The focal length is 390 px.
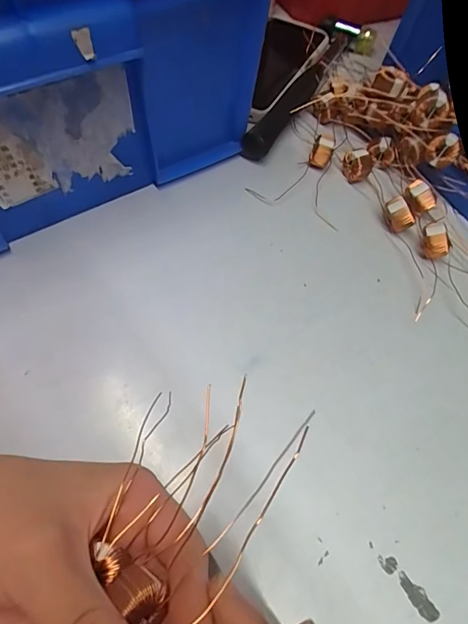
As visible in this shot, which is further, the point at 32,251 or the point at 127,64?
the point at 32,251

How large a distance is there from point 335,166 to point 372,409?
0.206 m

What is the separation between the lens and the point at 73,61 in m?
0.188

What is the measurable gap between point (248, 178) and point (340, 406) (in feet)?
0.634

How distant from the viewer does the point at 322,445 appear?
0.716 ft

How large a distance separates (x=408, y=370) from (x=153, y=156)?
23.1 centimetres

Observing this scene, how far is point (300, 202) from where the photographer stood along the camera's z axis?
1.006ft

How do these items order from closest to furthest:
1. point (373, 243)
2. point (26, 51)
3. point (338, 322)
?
point (26, 51), point (338, 322), point (373, 243)

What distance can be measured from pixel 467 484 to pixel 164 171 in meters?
0.292

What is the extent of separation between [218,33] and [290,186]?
0.117 meters

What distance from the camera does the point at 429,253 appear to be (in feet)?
0.922

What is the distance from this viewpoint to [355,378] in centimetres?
24.3

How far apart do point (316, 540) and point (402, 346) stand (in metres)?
0.130

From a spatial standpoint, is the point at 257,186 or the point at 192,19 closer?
the point at 192,19

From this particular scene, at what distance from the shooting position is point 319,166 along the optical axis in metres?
0.327

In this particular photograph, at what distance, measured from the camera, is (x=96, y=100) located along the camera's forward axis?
227mm

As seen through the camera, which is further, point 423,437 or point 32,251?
point 32,251

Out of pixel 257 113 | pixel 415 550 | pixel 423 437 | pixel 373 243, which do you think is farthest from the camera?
pixel 257 113

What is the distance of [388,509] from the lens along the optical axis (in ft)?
0.680

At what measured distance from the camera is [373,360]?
24.9 centimetres

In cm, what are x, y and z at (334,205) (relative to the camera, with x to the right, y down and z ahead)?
(8.1, -8.6, 31.1)

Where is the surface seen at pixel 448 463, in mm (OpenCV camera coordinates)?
(122, 87, 220)

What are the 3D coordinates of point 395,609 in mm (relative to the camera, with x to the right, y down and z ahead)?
(78, 143, 186)
